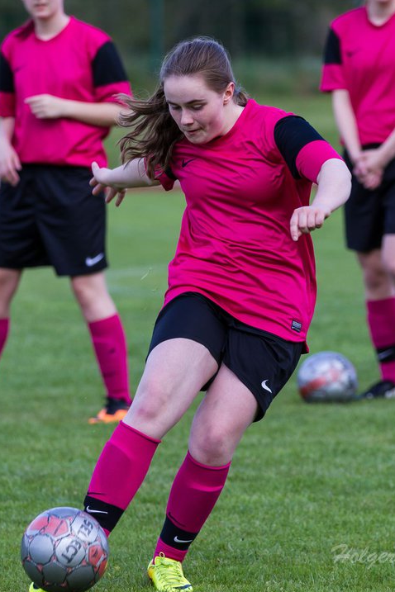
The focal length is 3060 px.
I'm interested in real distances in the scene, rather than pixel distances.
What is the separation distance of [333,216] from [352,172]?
23.9 meters

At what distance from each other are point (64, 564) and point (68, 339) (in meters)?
11.5

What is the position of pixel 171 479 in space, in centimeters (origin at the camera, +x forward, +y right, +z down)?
(1289, -11, 77)

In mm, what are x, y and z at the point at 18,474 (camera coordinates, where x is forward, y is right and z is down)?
(12905, -753, 751)

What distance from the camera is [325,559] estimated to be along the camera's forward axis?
10343mm

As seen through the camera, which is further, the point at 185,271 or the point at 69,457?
the point at 69,457

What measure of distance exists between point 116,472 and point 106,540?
35 centimetres

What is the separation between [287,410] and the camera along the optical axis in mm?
15936

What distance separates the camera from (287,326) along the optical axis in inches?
383

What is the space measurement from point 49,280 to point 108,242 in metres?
5.12

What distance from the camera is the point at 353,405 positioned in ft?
52.9

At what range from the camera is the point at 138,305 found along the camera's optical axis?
23.5 metres

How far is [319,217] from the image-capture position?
870 centimetres

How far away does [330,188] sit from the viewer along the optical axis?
8.98 meters

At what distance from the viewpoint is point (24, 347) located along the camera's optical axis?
65.5 ft

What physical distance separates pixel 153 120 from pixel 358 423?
5344 millimetres

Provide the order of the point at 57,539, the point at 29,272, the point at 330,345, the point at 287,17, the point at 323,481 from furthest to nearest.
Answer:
the point at 287,17
the point at 29,272
the point at 330,345
the point at 323,481
the point at 57,539

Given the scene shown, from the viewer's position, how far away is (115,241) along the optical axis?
3257cm

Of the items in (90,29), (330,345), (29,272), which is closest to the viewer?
(90,29)

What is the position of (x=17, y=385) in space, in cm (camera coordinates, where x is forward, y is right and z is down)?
(1741, -102, 51)

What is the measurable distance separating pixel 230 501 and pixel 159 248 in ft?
62.6

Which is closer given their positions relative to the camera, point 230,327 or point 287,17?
point 230,327

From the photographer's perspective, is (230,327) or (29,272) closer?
(230,327)
